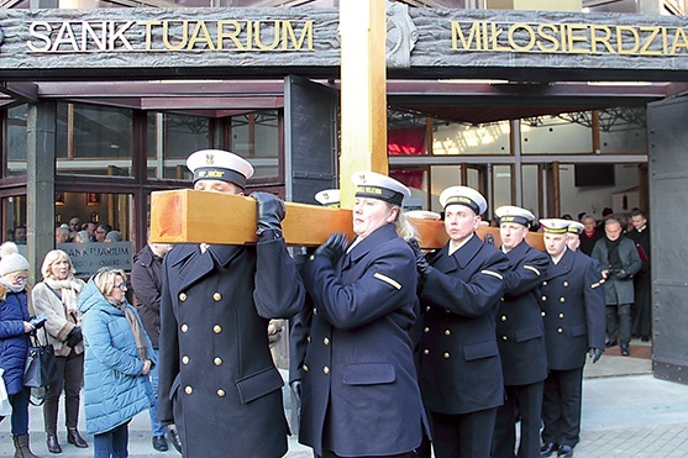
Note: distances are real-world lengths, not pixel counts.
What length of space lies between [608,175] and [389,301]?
1072 centimetres

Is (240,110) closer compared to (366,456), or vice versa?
(366,456)

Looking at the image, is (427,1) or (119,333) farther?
(427,1)

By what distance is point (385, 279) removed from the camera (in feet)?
8.55

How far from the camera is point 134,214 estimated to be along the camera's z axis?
7874 millimetres

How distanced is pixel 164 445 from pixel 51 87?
3.98m

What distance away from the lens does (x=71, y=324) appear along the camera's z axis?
543 centimetres

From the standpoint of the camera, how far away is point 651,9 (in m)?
8.62

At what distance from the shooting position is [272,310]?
2418 mm

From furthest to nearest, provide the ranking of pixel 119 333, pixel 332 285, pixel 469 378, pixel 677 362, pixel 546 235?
pixel 677 362, pixel 546 235, pixel 119 333, pixel 469 378, pixel 332 285

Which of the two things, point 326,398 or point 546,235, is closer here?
point 326,398

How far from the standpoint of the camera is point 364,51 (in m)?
3.00

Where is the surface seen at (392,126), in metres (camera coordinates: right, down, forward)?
(0.75, -1.59, 10.05)

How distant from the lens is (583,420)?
239 inches

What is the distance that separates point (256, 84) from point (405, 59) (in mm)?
1904

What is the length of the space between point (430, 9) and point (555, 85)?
6.35 feet

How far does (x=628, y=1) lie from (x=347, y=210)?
25.3 feet

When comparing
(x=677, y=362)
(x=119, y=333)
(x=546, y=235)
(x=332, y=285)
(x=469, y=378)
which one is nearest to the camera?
(x=332, y=285)

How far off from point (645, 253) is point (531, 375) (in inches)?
232

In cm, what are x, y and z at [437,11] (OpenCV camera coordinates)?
(84, -195, 579)

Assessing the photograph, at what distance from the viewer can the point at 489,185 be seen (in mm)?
10802

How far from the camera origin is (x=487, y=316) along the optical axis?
3756 millimetres

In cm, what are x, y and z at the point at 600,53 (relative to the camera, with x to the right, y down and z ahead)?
(237, -162, 595)
